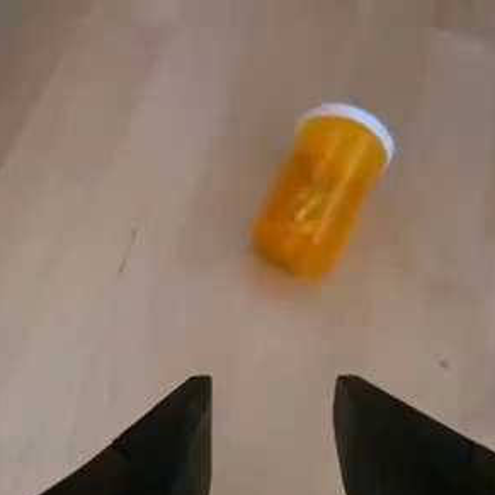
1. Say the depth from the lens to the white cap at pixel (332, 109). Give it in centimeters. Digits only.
24.3
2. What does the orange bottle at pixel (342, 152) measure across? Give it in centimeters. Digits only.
3.7
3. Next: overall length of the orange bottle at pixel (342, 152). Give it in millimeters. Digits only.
76
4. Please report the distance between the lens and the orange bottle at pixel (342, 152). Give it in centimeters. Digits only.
23.4
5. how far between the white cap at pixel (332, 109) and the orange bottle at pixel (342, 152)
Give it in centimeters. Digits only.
2.3
